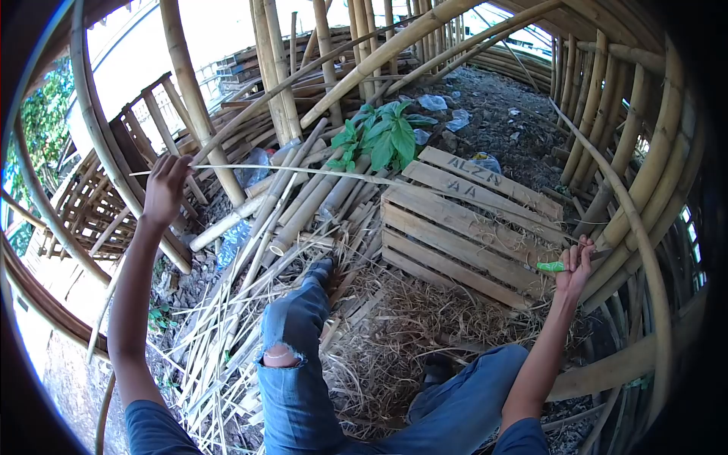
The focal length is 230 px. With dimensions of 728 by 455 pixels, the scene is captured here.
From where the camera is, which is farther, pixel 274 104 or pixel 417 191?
pixel 274 104

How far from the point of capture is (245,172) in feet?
4.820

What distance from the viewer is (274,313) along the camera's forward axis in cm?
40.1

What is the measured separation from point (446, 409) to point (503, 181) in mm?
735

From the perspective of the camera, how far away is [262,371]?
0.349 m

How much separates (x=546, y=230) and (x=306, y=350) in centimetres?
74.2

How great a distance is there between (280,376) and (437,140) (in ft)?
5.480

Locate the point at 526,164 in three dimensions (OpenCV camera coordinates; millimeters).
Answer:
(1229, -396, 1357)

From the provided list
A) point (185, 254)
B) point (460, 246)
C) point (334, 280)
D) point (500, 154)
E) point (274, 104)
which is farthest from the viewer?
point (500, 154)

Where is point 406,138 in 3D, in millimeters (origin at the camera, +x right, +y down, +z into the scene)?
(231, -388, 1077)

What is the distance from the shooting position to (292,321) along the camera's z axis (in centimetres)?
39.2

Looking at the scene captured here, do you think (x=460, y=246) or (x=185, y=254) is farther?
(x=185, y=254)

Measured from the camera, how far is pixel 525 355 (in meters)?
0.313

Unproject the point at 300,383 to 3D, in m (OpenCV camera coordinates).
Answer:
(-0.108, 0.303, 0.338)

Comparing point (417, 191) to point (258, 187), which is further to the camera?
point (258, 187)

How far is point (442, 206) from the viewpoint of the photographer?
65.8 centimetres

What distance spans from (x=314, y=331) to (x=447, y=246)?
445mm

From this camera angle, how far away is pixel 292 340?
0.363m

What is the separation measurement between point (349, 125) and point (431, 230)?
0.870 metres

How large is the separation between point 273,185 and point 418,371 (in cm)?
107.0

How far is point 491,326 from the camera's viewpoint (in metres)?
0.663

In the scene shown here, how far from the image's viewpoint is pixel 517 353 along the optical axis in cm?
32.4

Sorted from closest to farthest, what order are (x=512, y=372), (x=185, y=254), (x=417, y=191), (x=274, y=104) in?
(x=512, y=372)
(x=417, y=191)
(x=185, y=254)
(x=274, y=104)
